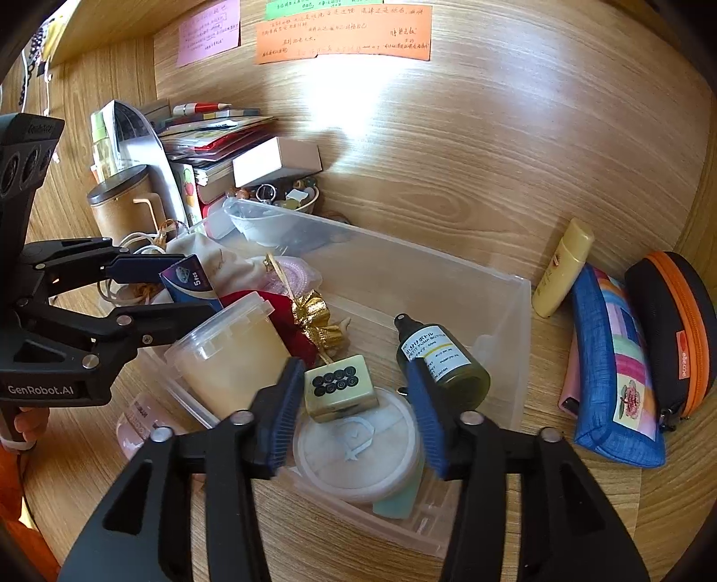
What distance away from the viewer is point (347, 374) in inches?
5.16

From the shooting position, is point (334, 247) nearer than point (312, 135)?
Yes

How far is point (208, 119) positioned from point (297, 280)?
24.2 cm

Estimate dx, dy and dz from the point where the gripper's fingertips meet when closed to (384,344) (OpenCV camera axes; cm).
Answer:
(2.3, 0.0, 8.3)

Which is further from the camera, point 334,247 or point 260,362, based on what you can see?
point 334,247

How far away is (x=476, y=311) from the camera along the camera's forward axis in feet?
0.617

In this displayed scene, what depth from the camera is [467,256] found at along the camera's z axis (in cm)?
28.9

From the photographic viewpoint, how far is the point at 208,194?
0.264 m

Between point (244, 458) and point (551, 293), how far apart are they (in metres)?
0.275

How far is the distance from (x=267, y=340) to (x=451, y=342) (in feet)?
0.334

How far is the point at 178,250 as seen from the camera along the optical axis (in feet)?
0.517

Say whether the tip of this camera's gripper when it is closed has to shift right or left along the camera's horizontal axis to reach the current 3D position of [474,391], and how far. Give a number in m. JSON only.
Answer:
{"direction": "right", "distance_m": 0.065}

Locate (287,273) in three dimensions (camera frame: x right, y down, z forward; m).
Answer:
(-0.055, -0.020, 0.224)

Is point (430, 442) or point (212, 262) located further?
point (212, 262)

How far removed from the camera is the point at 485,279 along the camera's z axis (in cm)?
16.8

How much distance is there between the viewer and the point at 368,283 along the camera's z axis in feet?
0.732

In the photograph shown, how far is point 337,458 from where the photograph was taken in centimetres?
11.6

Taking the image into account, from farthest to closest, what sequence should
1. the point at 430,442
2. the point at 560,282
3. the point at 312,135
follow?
the point at 312,135 → the point at 560,282 → the point at 430,442

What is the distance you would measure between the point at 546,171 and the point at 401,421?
0.816 feet

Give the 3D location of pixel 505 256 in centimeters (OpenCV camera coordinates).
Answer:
(16.4, -4.5, 26.8)

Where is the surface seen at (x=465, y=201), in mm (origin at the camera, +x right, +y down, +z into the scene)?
(113, -98, 254)

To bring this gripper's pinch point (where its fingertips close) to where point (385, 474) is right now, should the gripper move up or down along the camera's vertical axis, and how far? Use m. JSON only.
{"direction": "down", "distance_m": 0.043}

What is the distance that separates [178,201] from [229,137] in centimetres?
9.6

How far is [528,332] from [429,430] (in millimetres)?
84

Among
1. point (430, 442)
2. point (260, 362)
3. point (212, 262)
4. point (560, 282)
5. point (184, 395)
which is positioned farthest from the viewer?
point (560, 282)

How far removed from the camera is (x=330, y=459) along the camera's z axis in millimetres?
116

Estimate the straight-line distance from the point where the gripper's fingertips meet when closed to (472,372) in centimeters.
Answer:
6.0
